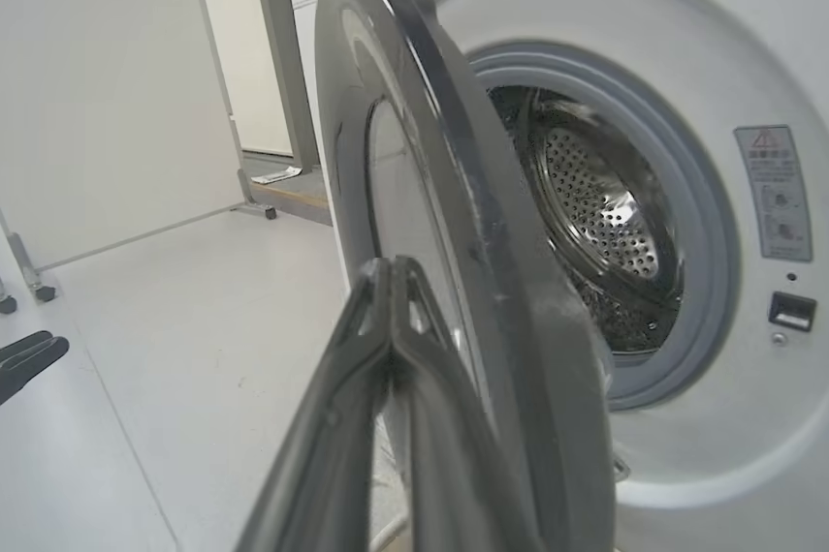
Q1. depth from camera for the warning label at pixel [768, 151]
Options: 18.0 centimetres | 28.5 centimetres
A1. 28.5 centimetres

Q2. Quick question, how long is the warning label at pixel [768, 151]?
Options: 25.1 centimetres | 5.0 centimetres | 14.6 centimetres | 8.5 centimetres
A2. 8.5 centimetres

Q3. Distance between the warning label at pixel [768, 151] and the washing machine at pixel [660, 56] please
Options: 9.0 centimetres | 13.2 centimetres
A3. 9.0 centimetres

